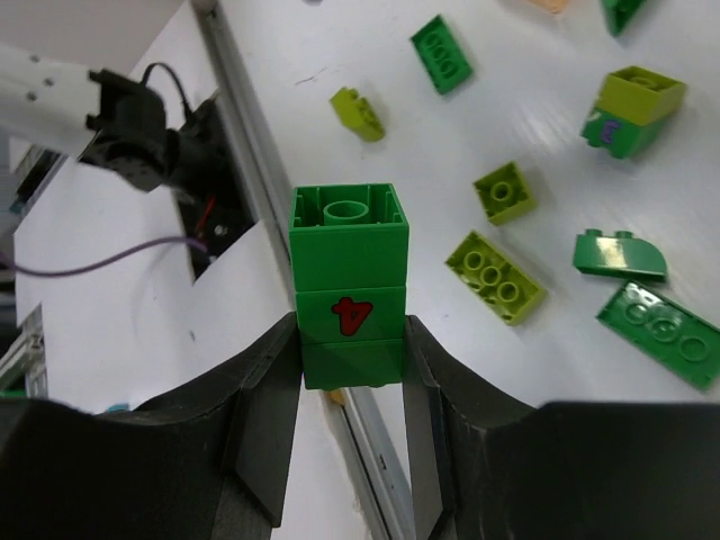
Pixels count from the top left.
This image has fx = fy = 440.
1. How far into the scene is point [254, 95], counting from the camera? Round it.
approximately 51 cm
2. Is point [272, 64] or is the bench at [506, 101] the farther one from the camera?
point [272, 64]
3. Estimate the distance from the camera to point [668, 173]. Round it.
approximately 26 cm
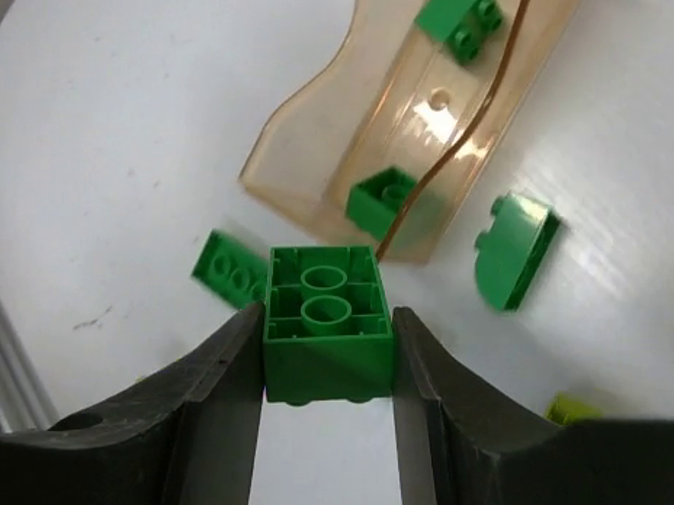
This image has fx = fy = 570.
4. How far into the scene is the square green brick at [324, 322], counting from the camera? Round it.
approximately 15 cm
5. Is point [625, 140] or is point [127, 279] the farther one from the camera?
point [127, 279]
6. Estimate the distance from the camera to point [385, 206]. Round it.
approximately 26 cm
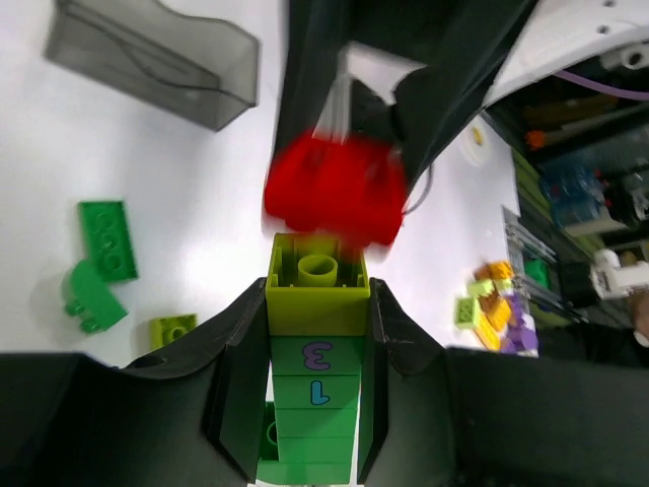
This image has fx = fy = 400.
7. How far into the scene is the lime brick at [317, 309], counting from the camera? Round it.
approximately 13 cm
8. Is point [204, 307] or is point [581, 322] the farther one from the camera?
point [581, 322]
9. Estimate the distance from the camera to point [230, 292]. Round it.
approximately 37 cm
